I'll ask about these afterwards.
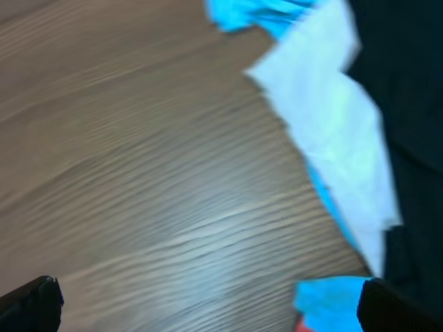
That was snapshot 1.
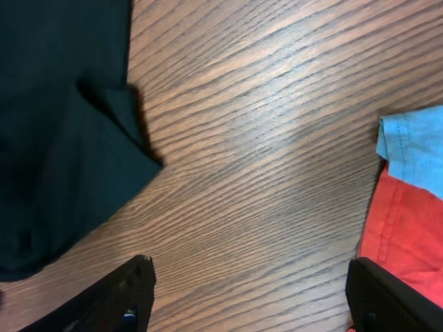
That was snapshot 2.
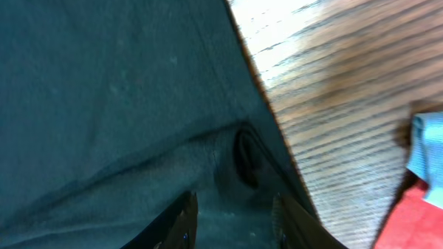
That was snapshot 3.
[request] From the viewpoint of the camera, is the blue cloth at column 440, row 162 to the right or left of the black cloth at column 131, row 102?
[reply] Right.
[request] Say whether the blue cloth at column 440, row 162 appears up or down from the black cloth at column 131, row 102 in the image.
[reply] Down.
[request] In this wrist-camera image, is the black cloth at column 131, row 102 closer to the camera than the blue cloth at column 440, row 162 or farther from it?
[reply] Farther.
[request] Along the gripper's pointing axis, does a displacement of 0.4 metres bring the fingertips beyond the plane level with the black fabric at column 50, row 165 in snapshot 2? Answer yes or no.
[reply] Yes.
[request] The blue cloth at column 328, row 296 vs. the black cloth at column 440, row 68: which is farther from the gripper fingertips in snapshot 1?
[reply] The black cloth.
